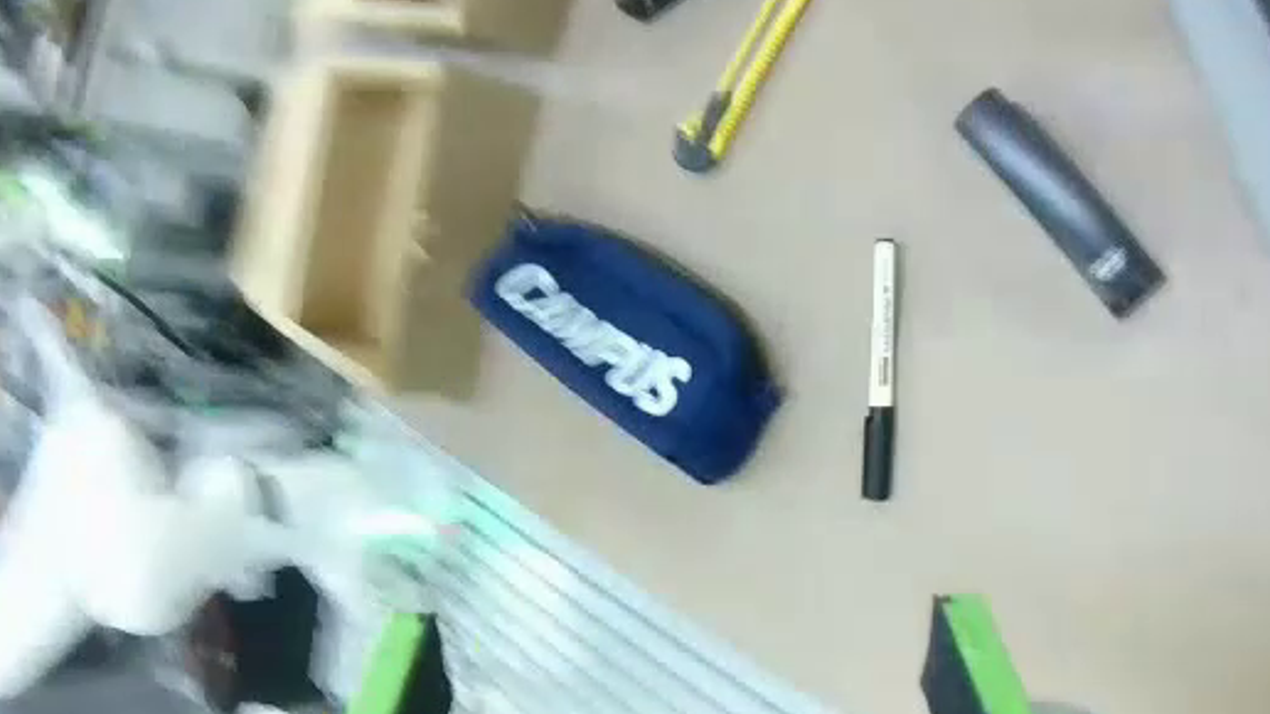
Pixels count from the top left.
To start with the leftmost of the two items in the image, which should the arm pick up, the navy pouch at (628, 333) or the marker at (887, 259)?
The navy pouch.
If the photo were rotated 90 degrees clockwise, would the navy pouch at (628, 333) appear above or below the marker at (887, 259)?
Above.
